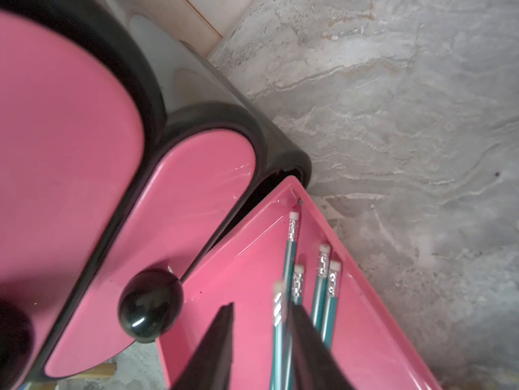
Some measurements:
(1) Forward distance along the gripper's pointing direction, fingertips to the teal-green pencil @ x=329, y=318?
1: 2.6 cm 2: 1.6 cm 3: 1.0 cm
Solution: 1
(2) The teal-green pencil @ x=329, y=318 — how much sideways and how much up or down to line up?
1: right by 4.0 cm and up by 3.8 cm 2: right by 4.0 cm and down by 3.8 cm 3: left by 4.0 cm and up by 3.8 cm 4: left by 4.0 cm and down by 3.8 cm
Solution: 2
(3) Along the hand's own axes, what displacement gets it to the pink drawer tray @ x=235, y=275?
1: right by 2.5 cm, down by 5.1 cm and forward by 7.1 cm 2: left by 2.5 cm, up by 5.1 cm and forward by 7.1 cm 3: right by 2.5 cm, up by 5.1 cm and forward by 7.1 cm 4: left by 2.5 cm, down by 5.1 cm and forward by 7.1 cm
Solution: 4
